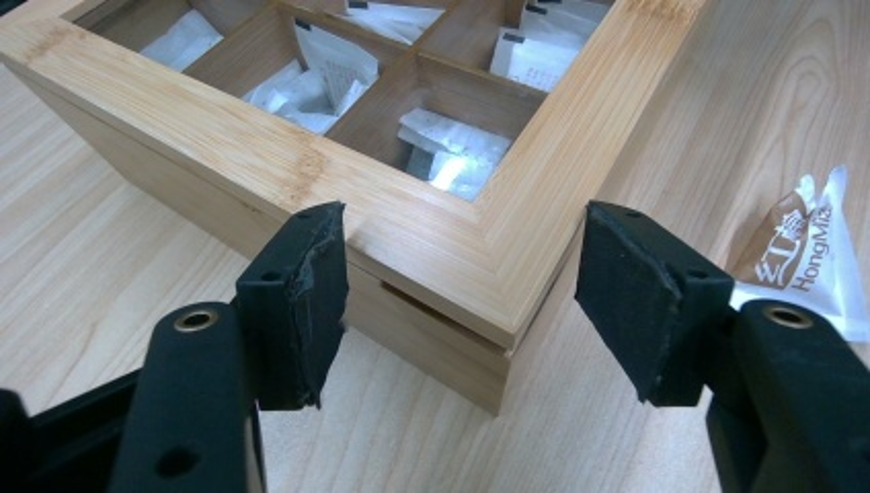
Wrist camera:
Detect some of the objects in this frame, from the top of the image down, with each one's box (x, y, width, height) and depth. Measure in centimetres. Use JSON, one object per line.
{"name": "wooden compartment box", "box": [0, 0, 700, 413], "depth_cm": 9.9}
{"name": "white tea bag packet", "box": [519, 8, 78, 43], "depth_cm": 18.7}
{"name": "white tea bag packet", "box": [140, 10, 82, 62], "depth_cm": 21.2}
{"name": "white tea bag packet", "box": [295, 23, 83, 86], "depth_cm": 17.6}
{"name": "white tea bag packet", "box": [490, 29, 89, 63], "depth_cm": 19.0}
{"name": "white tea bag packet", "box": [242, 60, 62, 53], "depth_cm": 18.7}
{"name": "white tea bag packet", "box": [269, 70, 65, 45], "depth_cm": 19.4}
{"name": "white tea bag packet", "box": [334, 80, 35, 35], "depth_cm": 16.7}
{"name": "white tea bag packet", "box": [275, 105, 64, 31], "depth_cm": 15.9}
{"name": "white tea bag packet", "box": [398, 109, 113, 92], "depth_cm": 15.7}
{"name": "white tea bag packet", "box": [730, 166, 140, 175], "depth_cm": 16.7}

